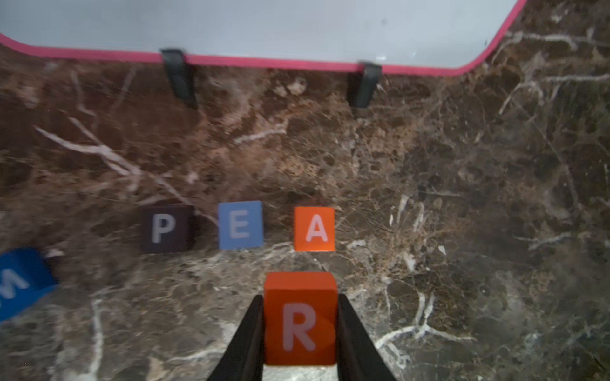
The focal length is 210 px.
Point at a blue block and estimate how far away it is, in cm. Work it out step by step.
Position in the image: (240, 216)
Endpoints: (219, 226), (262, 224)
Size in pixels = √((262 − 219)² + (226 − 224)²) = 43 px
Actual size ≈ 2.9 cm
Depth = focal length × actual size / size in pixels = 210 × 2.9 / 43 = 14.2 cm
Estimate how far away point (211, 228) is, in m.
0.161
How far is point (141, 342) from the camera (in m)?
0.147
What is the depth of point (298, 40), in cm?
15.0
